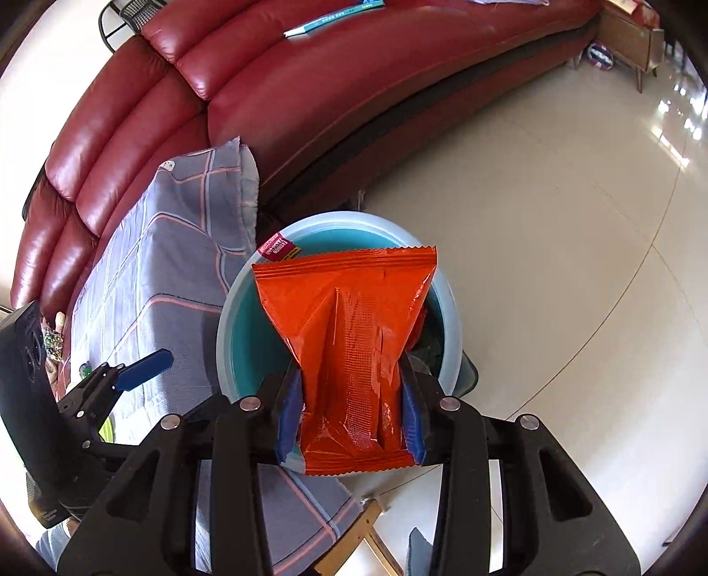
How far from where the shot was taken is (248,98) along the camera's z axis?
19.13 inches

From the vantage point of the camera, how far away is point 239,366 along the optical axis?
10.40 inches

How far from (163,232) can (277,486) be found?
354 millimetres

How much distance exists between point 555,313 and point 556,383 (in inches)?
6.21

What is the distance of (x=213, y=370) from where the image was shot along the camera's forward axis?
266 mm

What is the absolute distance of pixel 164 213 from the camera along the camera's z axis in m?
0.330

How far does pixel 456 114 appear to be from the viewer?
0.573 metres

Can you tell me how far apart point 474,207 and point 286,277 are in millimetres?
665

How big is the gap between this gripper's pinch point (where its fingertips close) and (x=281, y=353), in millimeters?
230

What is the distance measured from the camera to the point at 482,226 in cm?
61.9

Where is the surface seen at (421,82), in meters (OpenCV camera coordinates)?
(0.147, -0.422, 0.436)

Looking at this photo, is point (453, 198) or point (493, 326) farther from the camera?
point (453, 198)

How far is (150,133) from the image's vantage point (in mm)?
653

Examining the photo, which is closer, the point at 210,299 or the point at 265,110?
the point at 210,299

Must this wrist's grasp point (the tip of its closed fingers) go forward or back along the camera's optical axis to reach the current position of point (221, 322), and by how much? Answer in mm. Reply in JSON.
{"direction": "forward", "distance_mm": 136}

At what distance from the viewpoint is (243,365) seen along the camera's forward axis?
0.888 ft

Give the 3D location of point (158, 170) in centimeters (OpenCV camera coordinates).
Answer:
(-37.2, -22.2, 39.7)

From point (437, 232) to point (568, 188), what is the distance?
1.399 ft

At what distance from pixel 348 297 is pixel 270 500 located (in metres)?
0.256

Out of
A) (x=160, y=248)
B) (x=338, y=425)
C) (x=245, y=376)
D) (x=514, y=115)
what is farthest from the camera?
(x=514, y=115)

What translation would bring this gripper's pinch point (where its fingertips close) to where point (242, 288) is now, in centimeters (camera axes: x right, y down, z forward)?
(-11.6, -3.4, 14.6)

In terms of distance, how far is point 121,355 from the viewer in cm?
26.2

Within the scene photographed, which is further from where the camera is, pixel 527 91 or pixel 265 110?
pixel 527 91

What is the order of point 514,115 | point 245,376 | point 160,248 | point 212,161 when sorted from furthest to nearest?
point 514,115 → point 212,161 → point 160,248 → point 245,376

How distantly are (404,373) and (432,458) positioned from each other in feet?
0.123

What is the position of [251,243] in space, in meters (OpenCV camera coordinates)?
(-0.186, -0.079, 0.483)

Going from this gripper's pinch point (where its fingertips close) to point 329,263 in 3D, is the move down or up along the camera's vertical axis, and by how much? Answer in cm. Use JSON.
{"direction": "up", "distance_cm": 4.6}
